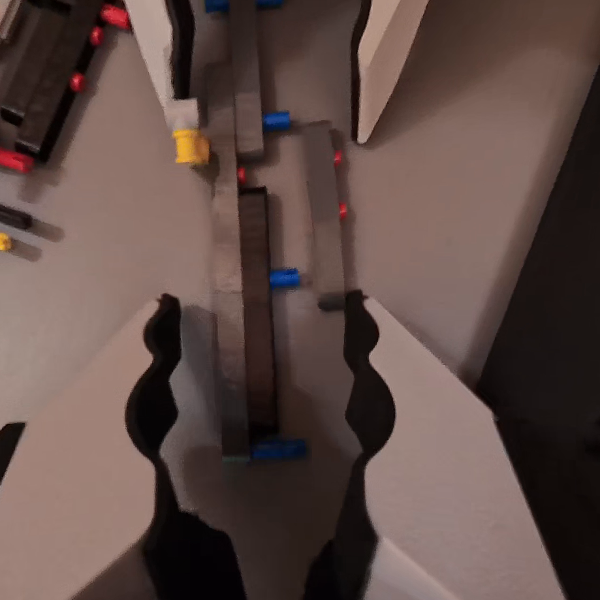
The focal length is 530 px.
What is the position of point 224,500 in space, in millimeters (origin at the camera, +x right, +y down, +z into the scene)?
(-22, 58, 143)

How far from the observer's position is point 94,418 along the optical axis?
3.54 inches

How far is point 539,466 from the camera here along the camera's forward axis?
8.5 cm

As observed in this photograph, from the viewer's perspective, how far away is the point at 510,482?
0.081m

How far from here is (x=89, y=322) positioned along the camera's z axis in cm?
15.5

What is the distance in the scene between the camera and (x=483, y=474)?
0.269 ft

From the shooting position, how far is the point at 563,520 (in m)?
0.075

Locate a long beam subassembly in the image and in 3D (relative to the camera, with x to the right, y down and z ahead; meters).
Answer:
(249, 279), at (-0.015, -0.004, 0.151)

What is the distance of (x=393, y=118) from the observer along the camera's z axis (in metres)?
0.169

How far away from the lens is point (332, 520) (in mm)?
142

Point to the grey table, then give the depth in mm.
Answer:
(62,347), 153 mm

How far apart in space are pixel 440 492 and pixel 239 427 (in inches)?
2.91

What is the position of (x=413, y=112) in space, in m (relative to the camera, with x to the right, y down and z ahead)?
(0.033, -0.054, 0.169)
